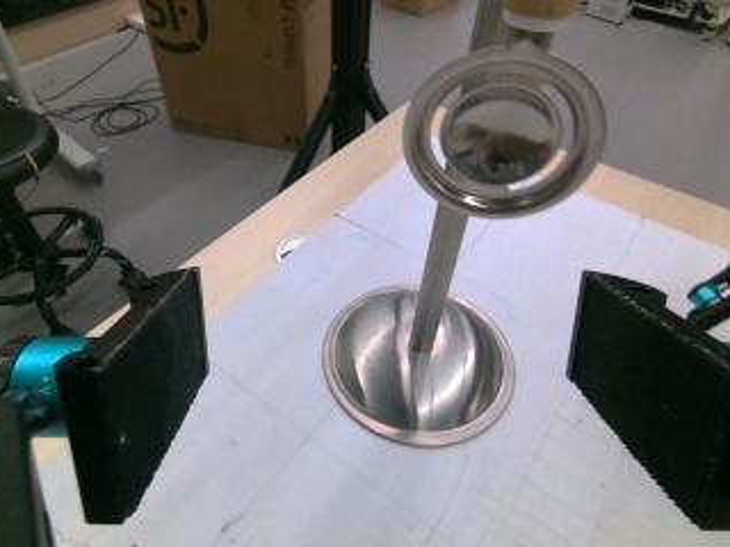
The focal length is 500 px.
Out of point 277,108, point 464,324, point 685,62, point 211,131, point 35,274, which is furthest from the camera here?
point 685,62

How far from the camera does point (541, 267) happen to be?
1.541 feet

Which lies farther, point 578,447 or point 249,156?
point 249,156

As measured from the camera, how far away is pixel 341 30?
1.283m

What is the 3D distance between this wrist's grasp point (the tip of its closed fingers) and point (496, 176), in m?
0.115

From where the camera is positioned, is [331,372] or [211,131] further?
[211,131]

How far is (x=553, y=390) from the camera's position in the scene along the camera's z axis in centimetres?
38.0

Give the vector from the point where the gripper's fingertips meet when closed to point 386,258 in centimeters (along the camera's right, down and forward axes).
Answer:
(1.6, -2.1, 35.2)

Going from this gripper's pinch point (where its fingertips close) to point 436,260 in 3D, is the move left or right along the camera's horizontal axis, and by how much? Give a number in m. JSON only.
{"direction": "right", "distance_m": 0.040}

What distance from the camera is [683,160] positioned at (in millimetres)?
1769

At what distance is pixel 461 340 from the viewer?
0.399m

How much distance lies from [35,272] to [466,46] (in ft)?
6.759

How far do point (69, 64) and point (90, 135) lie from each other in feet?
2.011

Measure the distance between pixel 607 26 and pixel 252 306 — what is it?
2.905 metres

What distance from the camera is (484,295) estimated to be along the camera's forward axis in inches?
17.39

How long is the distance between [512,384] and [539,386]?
2.2 cm

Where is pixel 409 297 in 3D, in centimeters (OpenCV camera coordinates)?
(3.8, 2.1, 42.8)

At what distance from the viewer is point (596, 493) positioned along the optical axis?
32.9cm

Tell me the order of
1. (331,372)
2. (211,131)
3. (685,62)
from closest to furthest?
1. (331,372)
2. (211,131)
3. (685,62)

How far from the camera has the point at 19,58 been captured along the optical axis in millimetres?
1987

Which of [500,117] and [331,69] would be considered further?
[331,69]

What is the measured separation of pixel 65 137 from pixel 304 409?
1594 mm

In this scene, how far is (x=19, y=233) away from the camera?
1052mm

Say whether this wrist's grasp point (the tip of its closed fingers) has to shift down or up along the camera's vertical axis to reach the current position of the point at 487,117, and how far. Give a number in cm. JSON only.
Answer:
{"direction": "up", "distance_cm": 6.9}

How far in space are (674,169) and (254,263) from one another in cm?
174.3

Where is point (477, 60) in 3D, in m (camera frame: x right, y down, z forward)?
(0.045, -0.085, 0.198)

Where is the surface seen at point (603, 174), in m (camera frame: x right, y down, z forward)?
(0.286, -0.120, 0.608)
